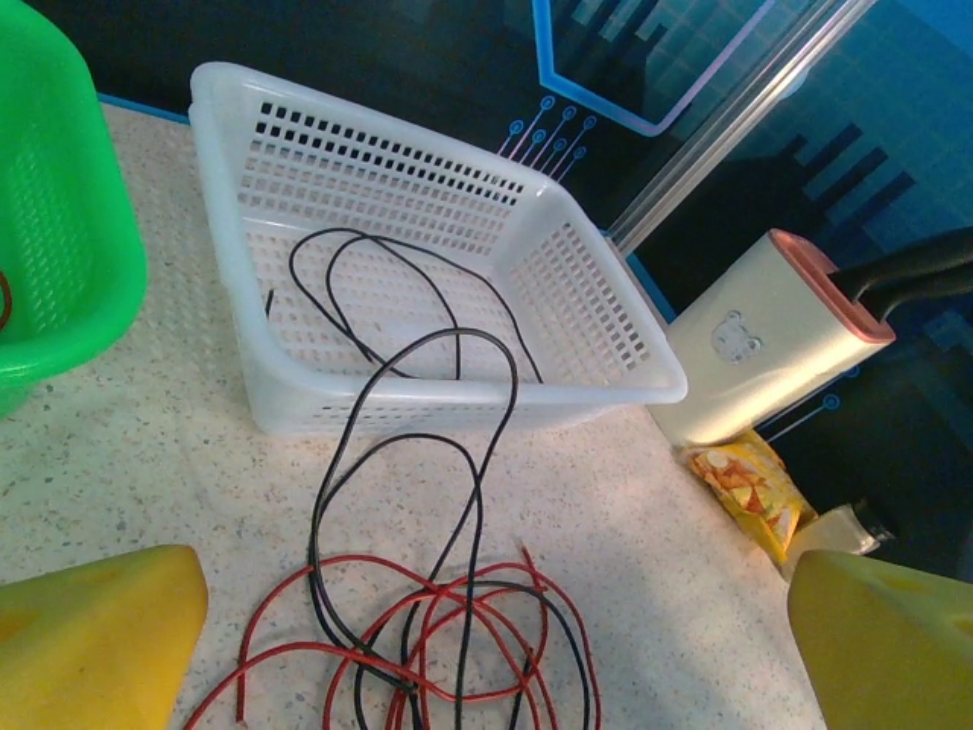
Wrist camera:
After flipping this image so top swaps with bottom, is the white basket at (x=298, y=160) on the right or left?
left
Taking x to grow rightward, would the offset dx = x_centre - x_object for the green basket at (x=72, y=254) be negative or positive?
positive
